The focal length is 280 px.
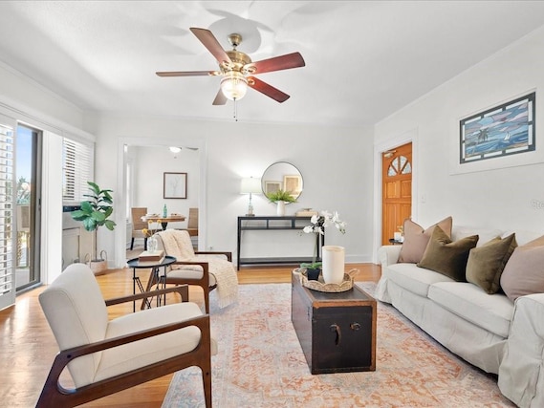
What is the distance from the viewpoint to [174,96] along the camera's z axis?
154 inches

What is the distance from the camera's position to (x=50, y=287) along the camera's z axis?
4.00 feet

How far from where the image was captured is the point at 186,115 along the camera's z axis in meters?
4.72

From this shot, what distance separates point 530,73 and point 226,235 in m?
4.36

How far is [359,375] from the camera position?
184 cm

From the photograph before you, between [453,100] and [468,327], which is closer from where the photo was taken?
[468,327]

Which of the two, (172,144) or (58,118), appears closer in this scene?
(58,118)

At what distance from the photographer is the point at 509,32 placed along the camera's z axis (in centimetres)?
237

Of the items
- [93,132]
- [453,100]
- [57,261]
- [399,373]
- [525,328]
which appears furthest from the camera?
[93,132]

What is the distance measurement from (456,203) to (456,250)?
3.50 ft

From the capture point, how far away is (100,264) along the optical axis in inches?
168

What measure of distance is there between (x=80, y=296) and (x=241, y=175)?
3.84 metres

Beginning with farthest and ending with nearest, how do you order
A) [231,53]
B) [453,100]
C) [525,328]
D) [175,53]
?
[453,100] > [175,53] > [231,53] > [525,328]

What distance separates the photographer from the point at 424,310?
241 centimetres

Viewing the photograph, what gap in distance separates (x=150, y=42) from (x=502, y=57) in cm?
330

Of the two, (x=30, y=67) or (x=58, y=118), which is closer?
(x=30, y=67)

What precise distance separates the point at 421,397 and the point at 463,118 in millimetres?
2871

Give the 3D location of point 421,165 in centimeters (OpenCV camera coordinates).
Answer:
(207, -53, 389)

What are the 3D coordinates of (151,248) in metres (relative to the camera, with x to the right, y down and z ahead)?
(-1.16, 0.43, 2.72)

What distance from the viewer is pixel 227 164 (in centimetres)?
500

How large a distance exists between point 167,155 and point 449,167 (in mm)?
6437

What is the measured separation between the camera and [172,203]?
24.5 feet

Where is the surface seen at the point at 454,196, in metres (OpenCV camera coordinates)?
(2.15, -0.09, 3.29)
